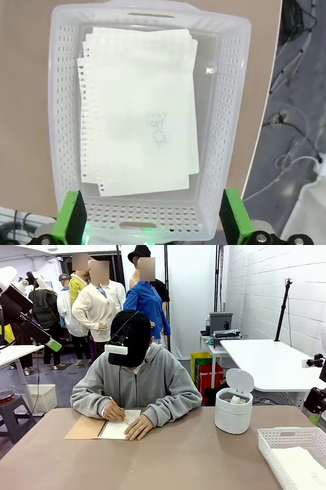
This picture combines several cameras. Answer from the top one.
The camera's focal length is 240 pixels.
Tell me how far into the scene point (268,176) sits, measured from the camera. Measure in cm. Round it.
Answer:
Roughly 136 centimetres from the viewpoint.
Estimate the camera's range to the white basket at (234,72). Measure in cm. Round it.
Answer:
26 centimetres.
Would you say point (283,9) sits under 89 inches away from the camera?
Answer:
Yes
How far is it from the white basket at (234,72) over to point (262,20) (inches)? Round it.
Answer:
It comes to 5 inches.
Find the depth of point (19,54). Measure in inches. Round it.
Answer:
Roughly 12 inches from the viewpoint.
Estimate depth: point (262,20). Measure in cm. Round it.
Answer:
Roughly 31 centimetres from the viewpoint.
